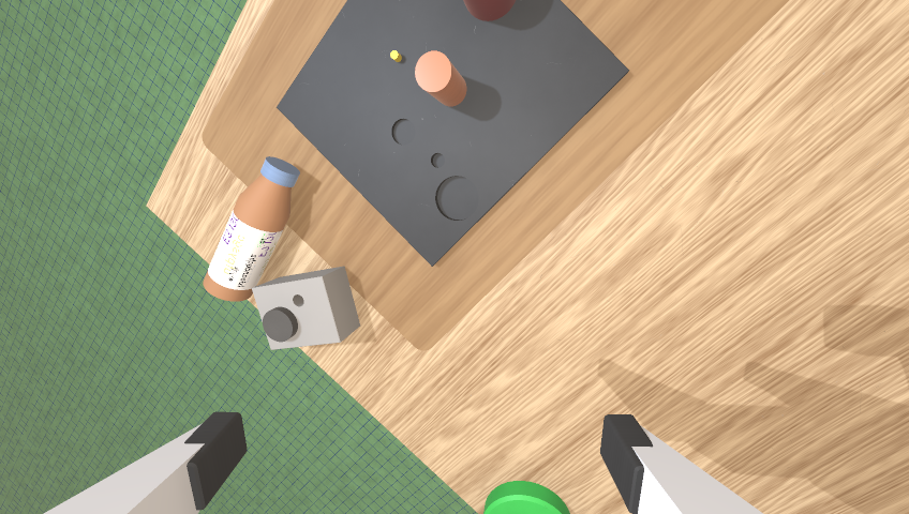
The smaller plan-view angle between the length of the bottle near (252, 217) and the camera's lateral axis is 57 degrees.
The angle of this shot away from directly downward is 18 degrees.
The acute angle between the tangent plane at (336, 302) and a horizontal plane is 90 degrees.
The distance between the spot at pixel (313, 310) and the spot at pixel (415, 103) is 0.20 m.
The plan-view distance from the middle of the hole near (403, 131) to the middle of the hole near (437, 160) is 0.04 m.
